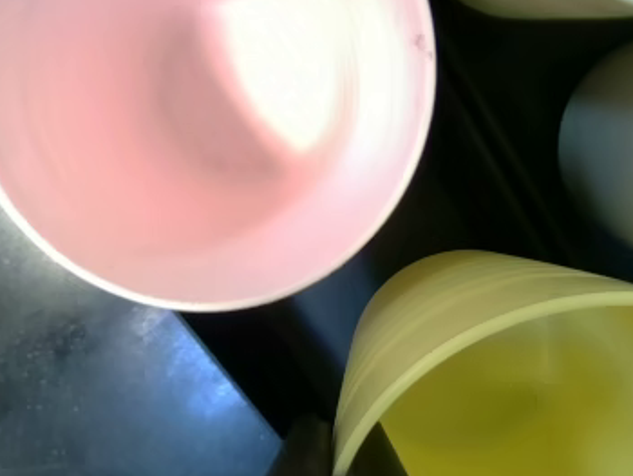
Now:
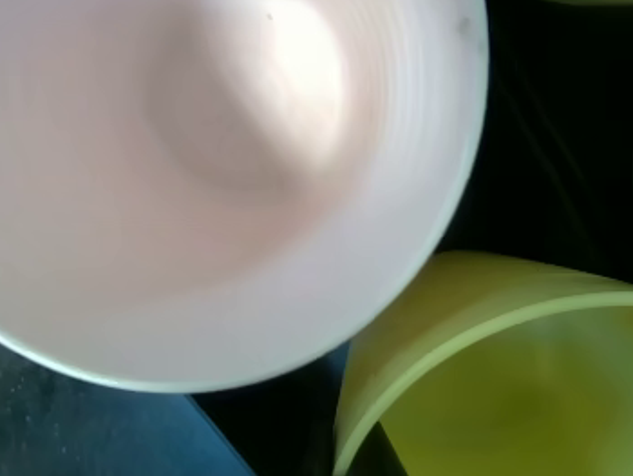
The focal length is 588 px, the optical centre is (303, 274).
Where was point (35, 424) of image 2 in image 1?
[50, 387]
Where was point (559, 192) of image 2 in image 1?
[498, 174]
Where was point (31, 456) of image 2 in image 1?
[46, 417]
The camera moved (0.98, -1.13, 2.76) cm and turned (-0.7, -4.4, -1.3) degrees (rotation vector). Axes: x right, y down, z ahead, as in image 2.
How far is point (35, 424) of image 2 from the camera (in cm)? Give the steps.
Match in image 1: (50, 387)
Lens distortion: small
With the camera's turn undone = (50, 387) rotated by (0.7, 4.4, 1.3) degrees = (100, 371)
Disparity in x = 100 - 35 = 65 px
Pixels from centre = 100 - 303 = -203 px
Depth = (focal length * move right - pixels from centre * move ahead) / disparity = (588 * 0.98 - (-203) * 2.76) / 65 = (576.24 - (-560.28)) / 65 = 1136.52 / 65 = 17.5 cm
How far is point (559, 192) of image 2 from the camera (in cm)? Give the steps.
Match in image 1: (498, 174)
Lens distortion: small
With the camera's turn undone = (498, 174) rotated by (0.7, 4.4, 1.3) degrees = (552, 169)
Disparity in y = 169 - 192 = -23 px
Pixels from centre = 169 - 274 = -105 px
Depth = (focal length * move down - pixels from centre * move ahead) / disparity = (588 * (-1.13) - (-105) * 2.76) / (-23) = (-664.44 - (-289.8)) / (-23) = -374.64 / (-23) = 16.3 cm
